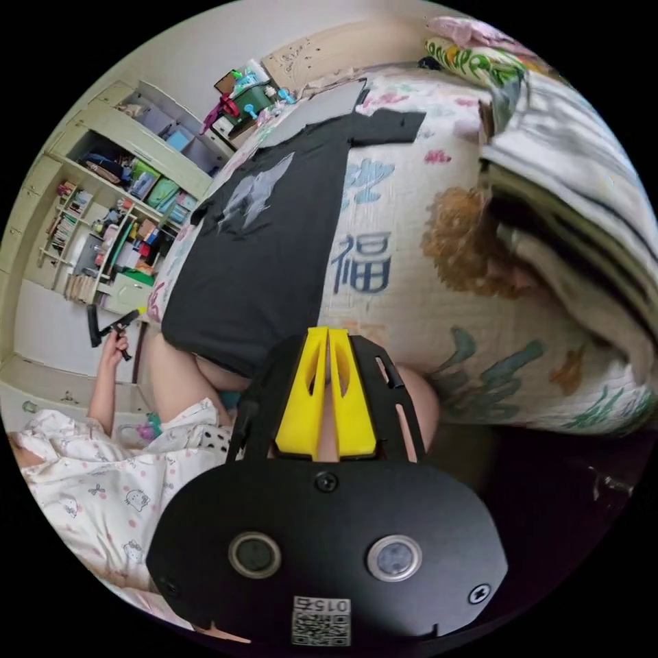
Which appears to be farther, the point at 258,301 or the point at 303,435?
the point at 258,301

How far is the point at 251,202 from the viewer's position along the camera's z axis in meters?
0.466

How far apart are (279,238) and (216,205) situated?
0.538 m

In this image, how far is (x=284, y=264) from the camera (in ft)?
1.144

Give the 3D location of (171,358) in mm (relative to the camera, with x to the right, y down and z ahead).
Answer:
(-514, 81, 516)

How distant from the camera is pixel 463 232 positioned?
0.727 ft

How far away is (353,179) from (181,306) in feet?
2.001

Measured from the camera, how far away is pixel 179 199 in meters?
2.063

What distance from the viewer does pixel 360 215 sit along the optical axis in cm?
30.8

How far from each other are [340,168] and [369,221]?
0.209 meters

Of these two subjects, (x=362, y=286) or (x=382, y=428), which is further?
(x=362, y=286)

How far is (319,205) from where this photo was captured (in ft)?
1.139

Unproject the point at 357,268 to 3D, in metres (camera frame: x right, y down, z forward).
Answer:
(0.047, -0.101, 0.287)

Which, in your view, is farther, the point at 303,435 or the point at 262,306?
the point at 262,306

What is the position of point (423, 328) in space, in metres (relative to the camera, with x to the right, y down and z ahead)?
(0.128, -0.006, 0.237)

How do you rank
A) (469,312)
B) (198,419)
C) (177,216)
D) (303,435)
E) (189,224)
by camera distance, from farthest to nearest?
(177,216), (189,224), (198,419), (469,312), (303,435)

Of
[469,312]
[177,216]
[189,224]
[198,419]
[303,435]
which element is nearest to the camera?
[303,435]

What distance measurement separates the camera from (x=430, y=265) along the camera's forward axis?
23.7cm

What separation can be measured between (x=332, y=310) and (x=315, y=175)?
1.163 ft

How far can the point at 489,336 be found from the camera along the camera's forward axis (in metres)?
0.196

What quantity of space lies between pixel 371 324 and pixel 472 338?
0.140 m

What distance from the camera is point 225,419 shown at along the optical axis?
1.699 ft

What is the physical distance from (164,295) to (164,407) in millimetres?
501
